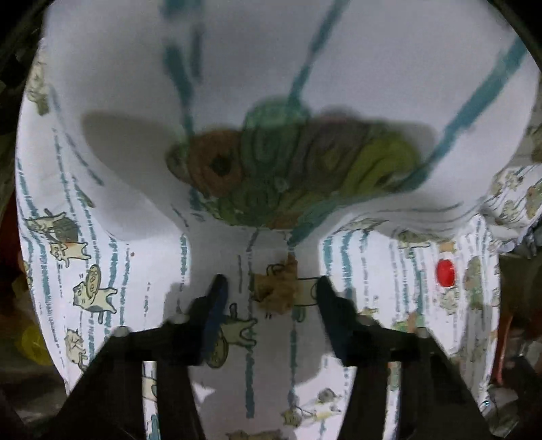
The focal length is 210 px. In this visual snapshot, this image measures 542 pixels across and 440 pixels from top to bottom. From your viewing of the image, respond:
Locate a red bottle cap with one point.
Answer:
(444,272)

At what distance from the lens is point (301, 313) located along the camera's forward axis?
135mm

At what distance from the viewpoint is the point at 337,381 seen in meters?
0.116

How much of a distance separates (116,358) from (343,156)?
0.102 m

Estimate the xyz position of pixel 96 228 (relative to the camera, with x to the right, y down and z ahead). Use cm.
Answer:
(-12.6, 0.3, 11.3)

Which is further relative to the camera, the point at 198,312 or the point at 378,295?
the point at 378,295

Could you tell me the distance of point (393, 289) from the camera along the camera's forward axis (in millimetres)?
150

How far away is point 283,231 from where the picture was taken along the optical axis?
4.42 inches

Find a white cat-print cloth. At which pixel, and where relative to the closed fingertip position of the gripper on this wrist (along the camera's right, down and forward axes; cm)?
[136, 271], offset (-9.8, -0.1, -0.3)

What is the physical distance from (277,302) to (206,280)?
0.050m

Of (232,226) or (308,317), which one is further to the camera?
(308,317)

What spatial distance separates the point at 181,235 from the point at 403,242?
0.187 meters

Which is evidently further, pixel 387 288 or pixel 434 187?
pixel 387 288

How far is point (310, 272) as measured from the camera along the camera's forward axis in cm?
14.7

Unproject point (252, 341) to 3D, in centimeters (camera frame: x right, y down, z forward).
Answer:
(-1.1, 7.8, 12.4)

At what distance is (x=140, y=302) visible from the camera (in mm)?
120

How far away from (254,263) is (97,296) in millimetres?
130

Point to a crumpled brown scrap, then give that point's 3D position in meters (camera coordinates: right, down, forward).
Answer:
(276, 288), at (0.004, 0.040, 0.128)

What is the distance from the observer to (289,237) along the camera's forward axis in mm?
127

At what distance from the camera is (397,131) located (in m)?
0.035
